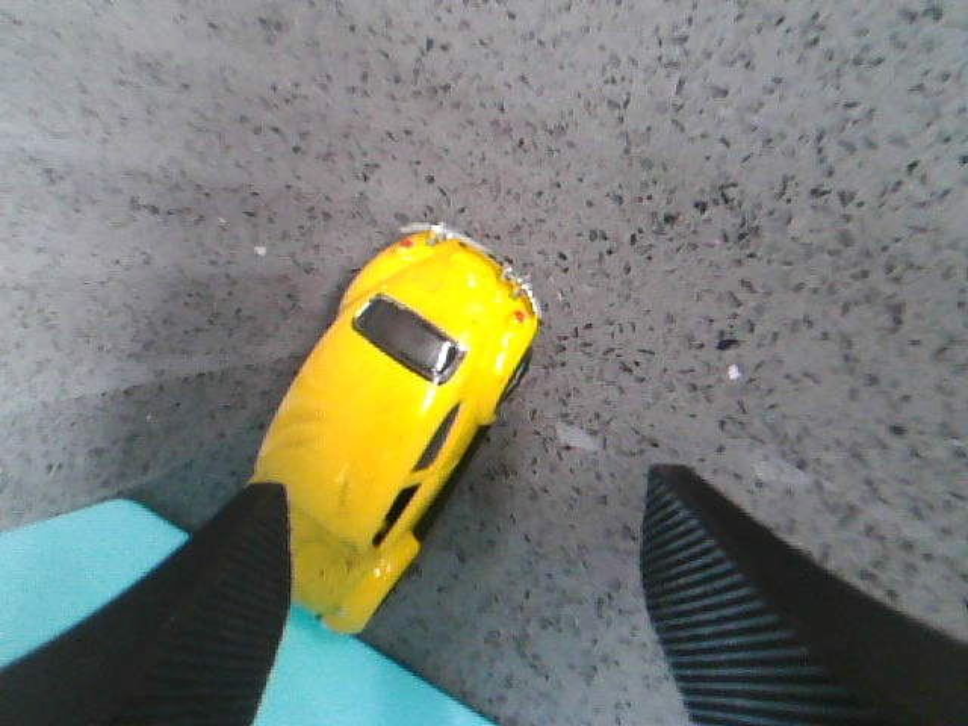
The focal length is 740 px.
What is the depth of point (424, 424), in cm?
17.0
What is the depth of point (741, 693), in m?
0.083
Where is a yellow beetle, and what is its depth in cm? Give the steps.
Position in the image: (421, 354)
Edges: (298, 373), (454, 465)
Apparent size = √((454 - 298)² + (465 - 373)²) = 181 px
Real size ≈ 4.4 cm
Distance from the camera = focal length × real size / apparent size = 740 × 4.4 / 181 = 18.0 cm
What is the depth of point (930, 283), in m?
0.166
